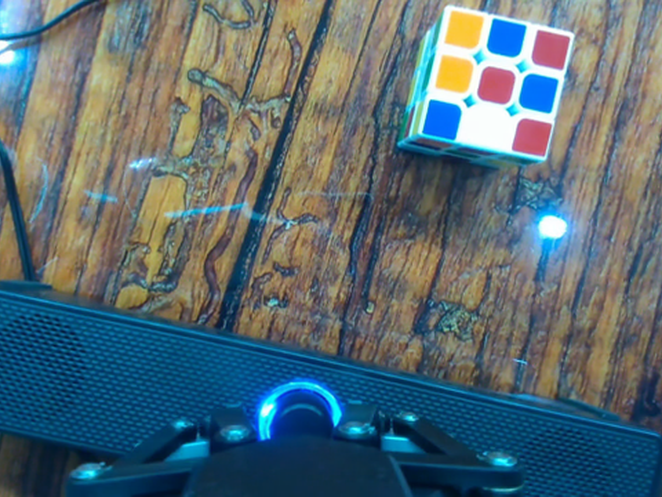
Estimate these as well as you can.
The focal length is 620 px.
Question: The point at 259,39 — depth? Report lengths in mm. Digits only.
Answer: 313

Question: From the viewpoint of this shot, is the point at 50,203 under 690 mm away? Yes or no?
Answer: Yes.

Question: Calculate the distance from the point at 75,116 to the point at 159,403. Report lengths in mm. Digits only.
Answer: 153

